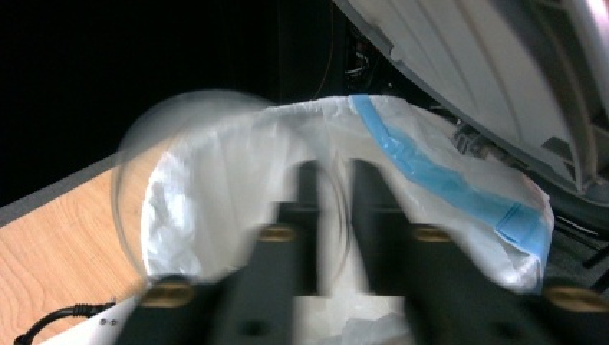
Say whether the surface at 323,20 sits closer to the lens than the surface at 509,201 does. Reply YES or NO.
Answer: NO
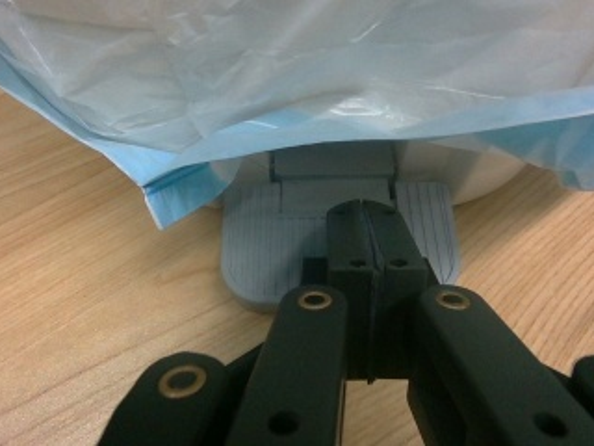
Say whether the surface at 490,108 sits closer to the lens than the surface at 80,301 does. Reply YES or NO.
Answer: YES
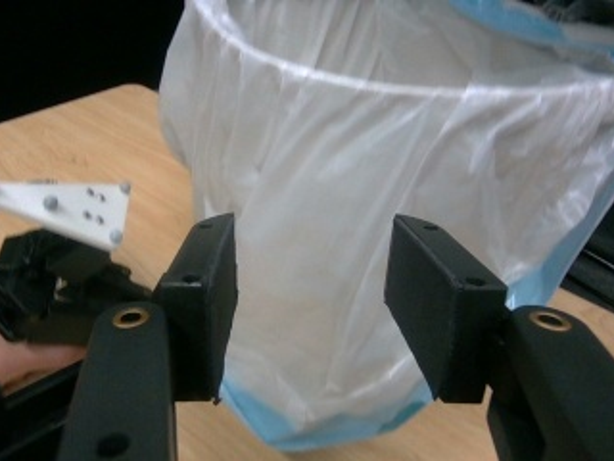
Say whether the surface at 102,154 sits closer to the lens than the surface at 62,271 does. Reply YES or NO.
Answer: NO
